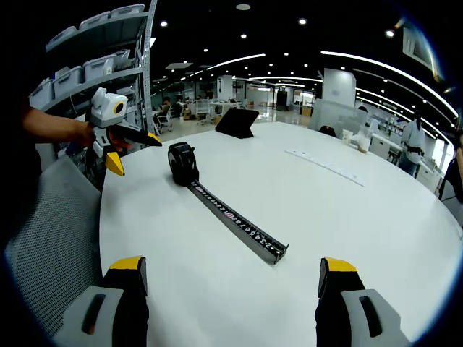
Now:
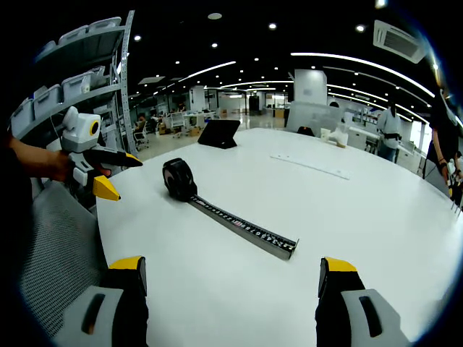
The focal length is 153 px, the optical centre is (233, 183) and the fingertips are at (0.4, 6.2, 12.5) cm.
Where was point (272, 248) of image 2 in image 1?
[259, 248]
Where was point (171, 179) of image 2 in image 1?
[174, 162]
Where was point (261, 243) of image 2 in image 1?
[249, 242]
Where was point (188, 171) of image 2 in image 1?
[190, 156]
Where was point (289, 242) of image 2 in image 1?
[278, 245]
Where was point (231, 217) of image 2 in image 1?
[224, 208]
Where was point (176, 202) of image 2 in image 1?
[176, 185]
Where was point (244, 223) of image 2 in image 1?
[236, 215]
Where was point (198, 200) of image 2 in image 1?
[197, 186]
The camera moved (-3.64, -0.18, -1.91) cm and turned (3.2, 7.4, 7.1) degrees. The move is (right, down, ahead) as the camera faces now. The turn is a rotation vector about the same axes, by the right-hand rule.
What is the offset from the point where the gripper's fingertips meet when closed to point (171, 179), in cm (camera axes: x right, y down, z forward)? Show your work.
Same point in image 1: (174, 162)
Lens distortion: small
With the camera's turn undone = (174, 162) rotated by (-3.2, -7.4, -7.1) degrees = (149, 179)
Parallax in x = 149 − 171 = -22 px
Pixels from centre = 149 − 233 = -84 px
Depth = (focal length × move right − pixels from centre × move ahead) ÷ parallax = (153 × (-3.64) − (-84) × (-1.91)) ÷ (-22) = (-556.92 − 160.44) ÷ (-22) = -717.36 ÷ (-22) = 32.6 cm
Right of the camera ≈ -14.0 cm
Down from the camera ≈ -0.9 cm
Offset = (right, down, depth) − fingertips = (-14.0, -0.9, 32.6) − (0.4, 6.2, 12.5) = (-14.4, -7.1, 20.1) cm
Between the fingers? no
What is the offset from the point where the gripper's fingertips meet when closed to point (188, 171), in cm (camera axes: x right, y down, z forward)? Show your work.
Same point in image 1: (190, 156)
Lens distortion: small
With the camera's turn undone = (190, 156) rotated by (-3.2, -7.4, -7.1) degrees = (166, 171)
Parallax in x = 166 − 188 = -22 px
Pixels from centre = 166 − 233 = -67 px
Depth = (focal length × move right − pixels from centre × move ahead) ÷ parallax = (153 × (-3.64) − (-67) × (-1.91)) ÷ (-22) = (-556.92 − 127.97) ÷ (-22) = -684.89 ÷ (-22) = 31.1 cm
Right of the camera ≈ -9.5 cm
Down from the camera ≈ -2.5 cm
Offset = (right, down, depth) − fingertips = (-9.5, -2.5, 31.1) − (0.4, 6.2, 12.5) = (-9.9, -8.7, 18.6) cm
Between the fingers? no
